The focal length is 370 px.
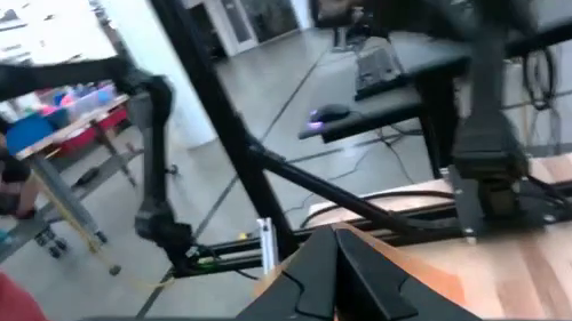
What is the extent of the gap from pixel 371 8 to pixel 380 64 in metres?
1.047

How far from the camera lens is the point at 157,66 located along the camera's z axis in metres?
3.728

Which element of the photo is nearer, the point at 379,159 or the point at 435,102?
the point at 435,102

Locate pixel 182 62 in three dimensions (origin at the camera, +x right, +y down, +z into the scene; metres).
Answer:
(-0.145, -0.138, 0.539)

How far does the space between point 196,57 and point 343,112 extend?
1.927 feet

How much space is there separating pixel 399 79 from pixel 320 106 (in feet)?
0.786

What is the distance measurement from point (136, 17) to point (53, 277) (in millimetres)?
2382

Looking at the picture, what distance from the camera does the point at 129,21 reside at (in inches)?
140.56

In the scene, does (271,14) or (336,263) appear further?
(271,14)

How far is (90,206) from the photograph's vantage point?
164.84 inches

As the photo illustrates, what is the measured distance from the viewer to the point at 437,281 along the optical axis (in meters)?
0.436

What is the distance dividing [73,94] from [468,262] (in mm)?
3716

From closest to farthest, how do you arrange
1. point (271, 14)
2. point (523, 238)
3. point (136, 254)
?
point (523, 238) < point (136, 254) < point (271, 14)

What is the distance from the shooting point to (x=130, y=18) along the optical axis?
140.21 inches

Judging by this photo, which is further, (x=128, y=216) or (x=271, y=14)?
(x=271, y=14)

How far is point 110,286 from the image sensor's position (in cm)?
253.6

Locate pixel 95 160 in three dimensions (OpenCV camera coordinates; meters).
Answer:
(-1.970, 0.005, 3.931)

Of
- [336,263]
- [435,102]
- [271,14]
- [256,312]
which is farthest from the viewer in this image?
[271,14]

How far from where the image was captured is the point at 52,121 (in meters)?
3.182

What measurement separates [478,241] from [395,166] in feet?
6.236

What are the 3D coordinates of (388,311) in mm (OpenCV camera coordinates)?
(17, 25, 59)

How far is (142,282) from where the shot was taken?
7.948 ft

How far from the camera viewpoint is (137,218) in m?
0.725
